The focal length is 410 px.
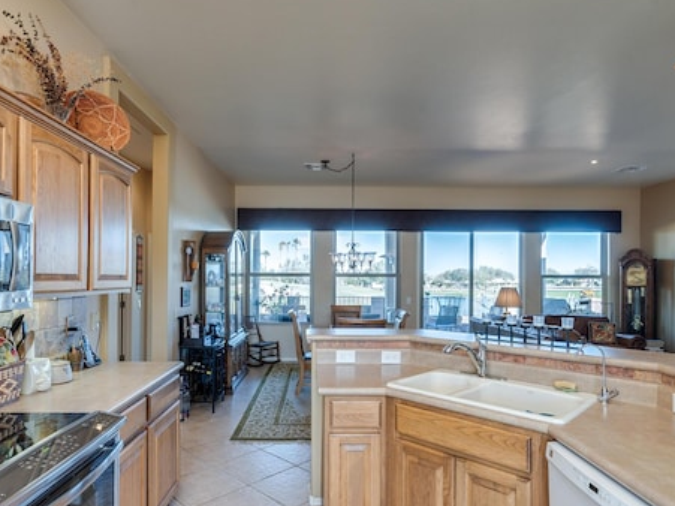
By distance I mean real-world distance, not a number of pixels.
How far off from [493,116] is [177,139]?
124 inches

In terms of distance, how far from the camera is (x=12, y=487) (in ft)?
3.59

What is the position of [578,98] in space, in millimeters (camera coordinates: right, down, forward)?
(2048, -1312, 3678)

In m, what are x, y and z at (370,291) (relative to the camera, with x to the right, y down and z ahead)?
(0.58, 0.70, 7.44)

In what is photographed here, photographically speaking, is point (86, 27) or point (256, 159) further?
point (256, 159)

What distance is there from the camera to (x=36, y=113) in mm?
1708

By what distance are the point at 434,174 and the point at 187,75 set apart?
411 cm

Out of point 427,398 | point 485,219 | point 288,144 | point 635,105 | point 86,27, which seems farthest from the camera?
point 485,219

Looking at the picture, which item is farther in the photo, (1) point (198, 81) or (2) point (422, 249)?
(2) point (422, 249)

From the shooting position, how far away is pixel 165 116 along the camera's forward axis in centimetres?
390

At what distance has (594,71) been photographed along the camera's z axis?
3209mm

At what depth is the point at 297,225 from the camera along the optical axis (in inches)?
277

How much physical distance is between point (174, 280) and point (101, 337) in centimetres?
131

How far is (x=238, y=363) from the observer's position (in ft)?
18.5

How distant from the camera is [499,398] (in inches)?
88.5

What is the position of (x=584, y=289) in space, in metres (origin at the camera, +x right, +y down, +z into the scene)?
(4.36, 0.67, 7.46)

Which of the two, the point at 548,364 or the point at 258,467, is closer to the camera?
the point at 548,364

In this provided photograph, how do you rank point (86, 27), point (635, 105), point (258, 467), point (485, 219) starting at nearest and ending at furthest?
point (86, 27), point (258, 467), point (635, 105), point (485, 219)

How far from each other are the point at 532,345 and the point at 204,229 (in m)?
4.06

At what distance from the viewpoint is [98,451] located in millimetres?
1502

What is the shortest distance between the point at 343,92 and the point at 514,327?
2.27 metres

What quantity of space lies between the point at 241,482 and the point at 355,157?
3960mm

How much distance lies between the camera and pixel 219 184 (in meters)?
6.03
